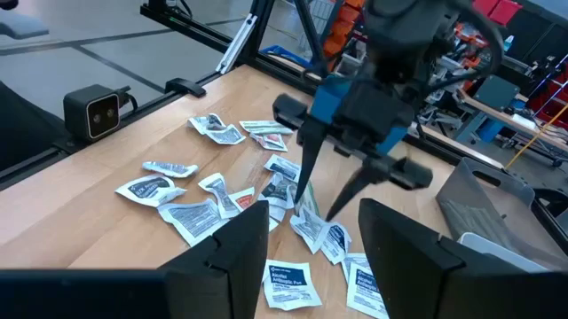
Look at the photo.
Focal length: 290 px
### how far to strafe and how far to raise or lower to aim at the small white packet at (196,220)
9.8 cm left and 9.8 cm down in the gripper frame.

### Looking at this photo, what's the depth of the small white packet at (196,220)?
Roughly 28.0 cm from the viewpoint.

